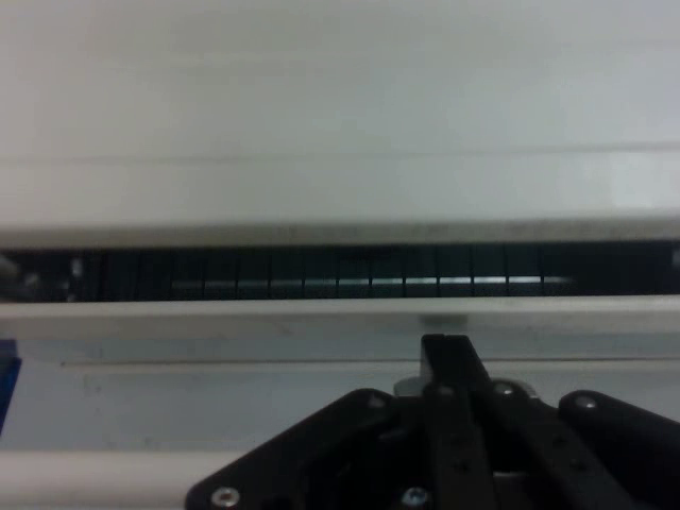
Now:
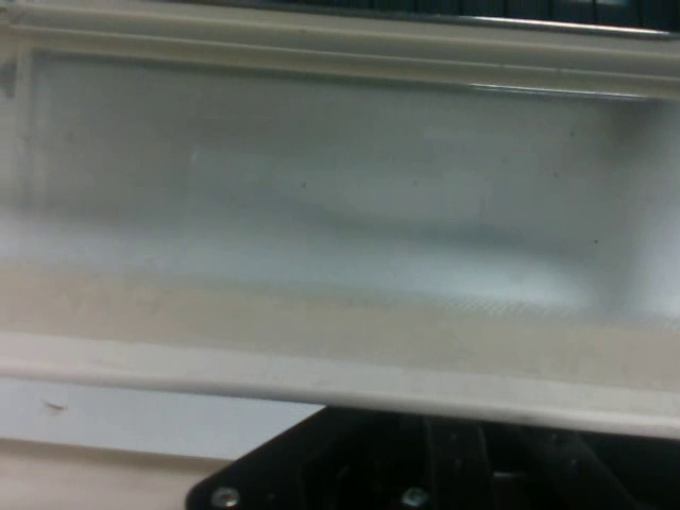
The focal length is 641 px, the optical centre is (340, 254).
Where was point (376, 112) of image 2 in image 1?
[389, 387]
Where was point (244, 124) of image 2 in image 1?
[287, 409]
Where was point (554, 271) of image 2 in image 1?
out of view
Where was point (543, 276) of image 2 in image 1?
out of view
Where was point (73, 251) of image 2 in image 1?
out of view
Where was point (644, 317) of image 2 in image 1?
out of view
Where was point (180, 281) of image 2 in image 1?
out of view
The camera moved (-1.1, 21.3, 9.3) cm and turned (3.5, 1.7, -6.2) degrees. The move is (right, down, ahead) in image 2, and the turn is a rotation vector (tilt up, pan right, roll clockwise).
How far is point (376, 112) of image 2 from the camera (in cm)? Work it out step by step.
In image 1: (389, 387)
Lens distortion: small
Corrected for the turn = (389, 387) rotated by (-3.5, -1.7, 6.2) degrees = (354, 432)
Disparity in y = 432 - 112 = 320 px
Pixels from centre = 432 - 254 = 178 px
Depth = (focal length * move down - pixels from centre * move ahead) / disparity = (641 * 21.3 - 178 * 9.3) / 320 = (13653.3 - 1655.4) / 320 = 11997.9 / 320 = 37.5 cm
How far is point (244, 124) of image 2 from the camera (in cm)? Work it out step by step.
In image 1: (287, 409)
Lens distortion: small
Corrected for the turn = (287, 409) rotated by (-3.5, -1.7, 6.2) degrees = (248, 444)
Disparity in y = 444 - 124 = 320 px
Pixels from centre = 444 - 254 = 190 px
Depth = (focal length * move down - pixels from centre * move ahead) / disparity = (641 * 21.3 - 190 * 9.3) / 320 = (13653.3 - 1767) / 320 = 11886.3 / 320 = 37.1 cm
